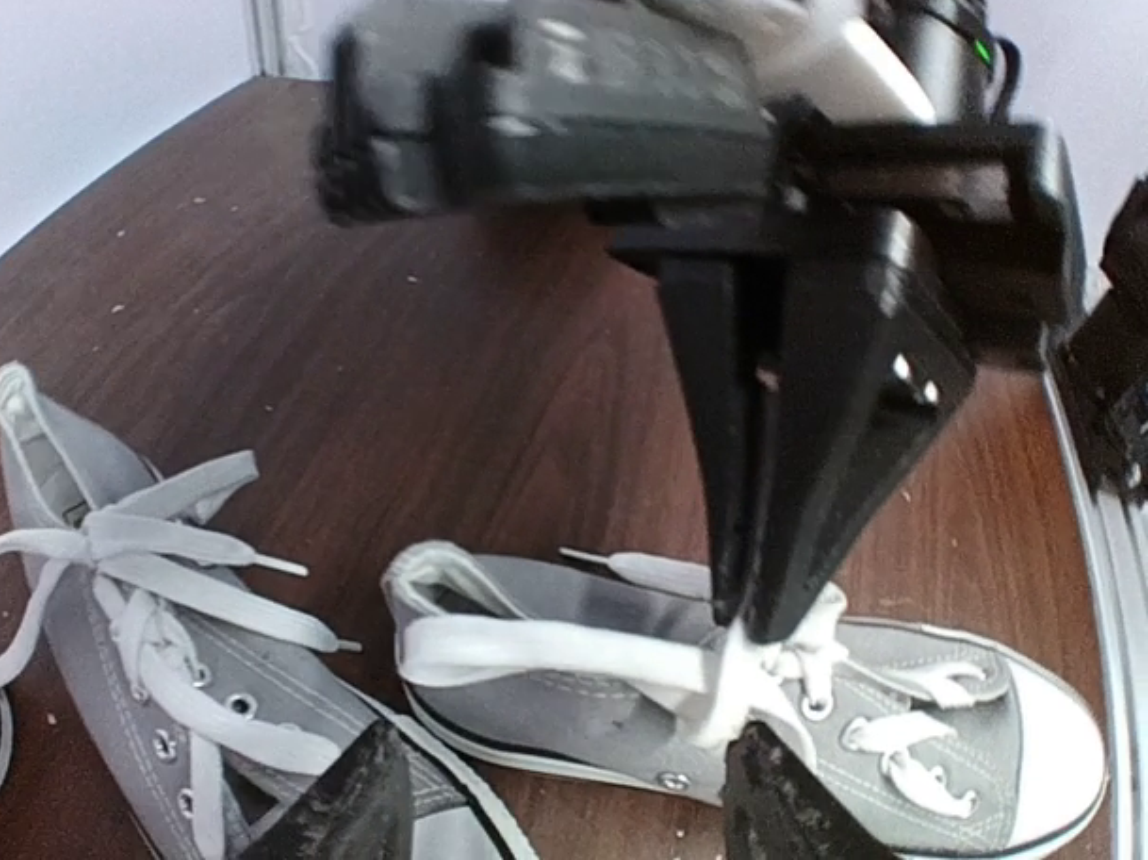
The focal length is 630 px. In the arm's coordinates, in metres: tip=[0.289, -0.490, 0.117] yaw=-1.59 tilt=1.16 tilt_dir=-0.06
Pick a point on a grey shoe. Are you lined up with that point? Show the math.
Grey shoe: at (626, 717)
Spot straight below the gripper: (535, 820)
Error right in the image: about 0.019 m
Error up in the image: about 0.018 m
Image right, in the arm's axes = (cos(yaw), sin(yaw)) = (cos(-1.59), sin(-1.59)) = (-0.019, -1.000)
Image up, in the arm's axes = (-sin(yaw), cos(yaw)) = (1.000, -0.019)
Move = error right * image right + error up * image up = 0.019 * (-0.019, -1.000) + 0.018 * (1.000, -0.019) = (0.018, -0.019) m
Target = tip + move = (0.289, -0.490) + (0.018, -0.019) = (0.307, -0.509) m
Length of the move = sqrt(0.018^2 + (-0.019)^2) = 0.026 m
Lined up (within 0.02 m)? 0.026 >= 0.02, so no
